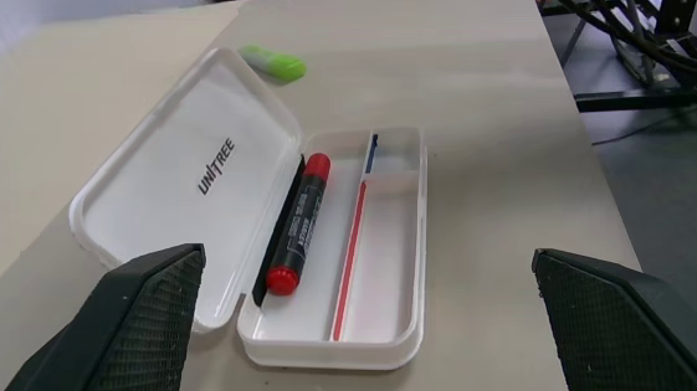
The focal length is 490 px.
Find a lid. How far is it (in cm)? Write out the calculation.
Location: (204, 171)
Edge pixels: (136, 129), (266, 241)
Size in pixels = √((266 - 136)² + (241 - 129)²) = 172 px
Actual size ≈ 8.8 cm
Depth = focal length · actual size / size in pixels = 490 · 8.8 / 172 = 25.1 cm
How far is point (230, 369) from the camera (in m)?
0.230
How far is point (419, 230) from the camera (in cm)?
26.8
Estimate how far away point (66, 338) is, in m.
0.064
